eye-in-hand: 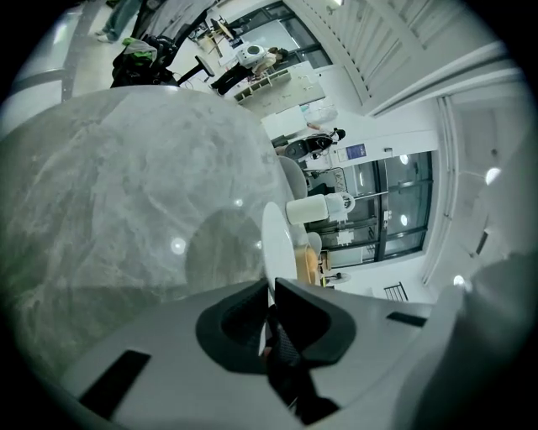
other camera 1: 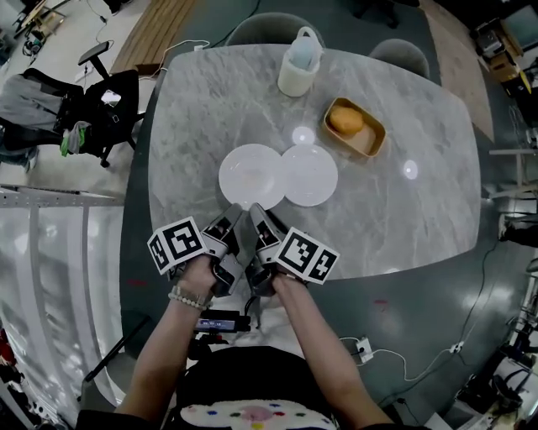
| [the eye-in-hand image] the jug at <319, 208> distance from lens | 0.37 m. |
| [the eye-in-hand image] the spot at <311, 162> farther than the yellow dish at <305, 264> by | 2.33 m. |
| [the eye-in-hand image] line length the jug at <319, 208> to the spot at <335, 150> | 2.84 m. |
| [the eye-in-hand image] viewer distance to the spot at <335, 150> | 2.43 m. |
